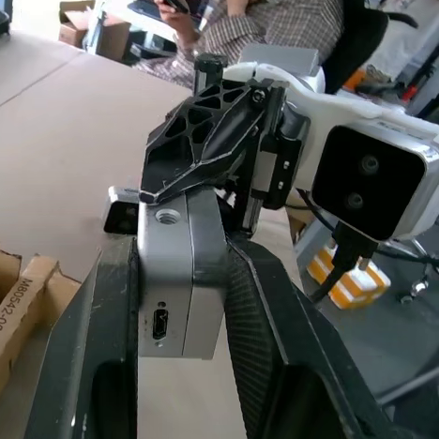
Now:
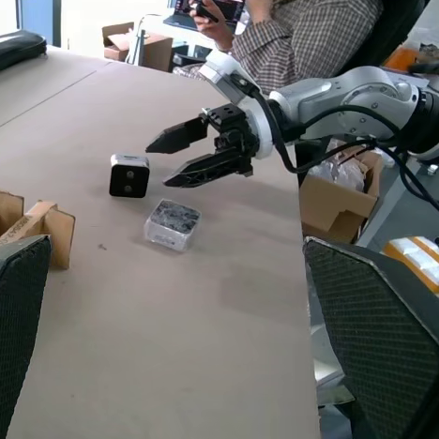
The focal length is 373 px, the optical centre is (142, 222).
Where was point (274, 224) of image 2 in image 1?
hidden
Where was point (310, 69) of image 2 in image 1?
hidden
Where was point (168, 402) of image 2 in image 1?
out of view
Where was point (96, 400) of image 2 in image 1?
out of view
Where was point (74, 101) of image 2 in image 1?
[48, 101]
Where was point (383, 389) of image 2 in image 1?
on the gripper
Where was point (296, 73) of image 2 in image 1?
hidden
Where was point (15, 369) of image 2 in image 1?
on the gripper
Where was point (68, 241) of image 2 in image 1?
hidden
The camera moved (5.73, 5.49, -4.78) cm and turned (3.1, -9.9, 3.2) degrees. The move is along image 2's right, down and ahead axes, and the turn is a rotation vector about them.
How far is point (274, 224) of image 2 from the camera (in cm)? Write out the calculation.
In image 1: hidden, so can't triangulate
Depth by eye ≈ 37.1 cm
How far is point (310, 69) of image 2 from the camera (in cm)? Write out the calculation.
In image 1: hidden, so can't triangulate
Depth by eye ≈ 82.8 cm
